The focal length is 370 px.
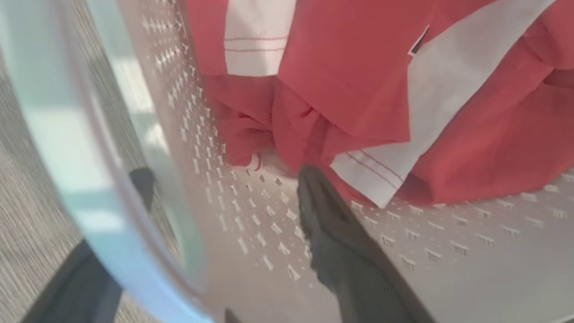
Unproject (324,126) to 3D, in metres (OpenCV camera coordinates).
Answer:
(0.018, -0.017, 0.185)

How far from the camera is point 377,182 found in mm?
188

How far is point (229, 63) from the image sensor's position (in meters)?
0.166

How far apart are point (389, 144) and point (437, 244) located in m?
0.048

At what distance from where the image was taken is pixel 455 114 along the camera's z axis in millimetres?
181

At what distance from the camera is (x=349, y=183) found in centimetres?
19.2

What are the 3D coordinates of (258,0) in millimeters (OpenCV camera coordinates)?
(-12, -69, 153)

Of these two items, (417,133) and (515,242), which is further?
(417,133)

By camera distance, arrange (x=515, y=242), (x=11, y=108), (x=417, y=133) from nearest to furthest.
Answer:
(x=515, y=242) → (x=417, y=133) → (x=11, y=108)

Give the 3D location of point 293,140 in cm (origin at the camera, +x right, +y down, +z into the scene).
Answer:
(0.3, -1.1, 18.9)

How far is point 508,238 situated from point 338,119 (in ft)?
0.273

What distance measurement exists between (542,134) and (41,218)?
29.0 centimetres

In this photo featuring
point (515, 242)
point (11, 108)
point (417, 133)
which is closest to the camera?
point (515, 242)

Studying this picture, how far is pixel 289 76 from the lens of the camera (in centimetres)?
17.3

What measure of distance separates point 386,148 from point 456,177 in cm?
3.7

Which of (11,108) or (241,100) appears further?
(11,108)

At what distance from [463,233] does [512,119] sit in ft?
0.211

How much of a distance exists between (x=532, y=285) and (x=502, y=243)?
0.023 metres

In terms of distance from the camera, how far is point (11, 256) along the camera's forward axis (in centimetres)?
23.0

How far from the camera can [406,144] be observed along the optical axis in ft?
0.598

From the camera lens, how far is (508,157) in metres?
0.190

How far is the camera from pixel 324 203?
0.295 ft
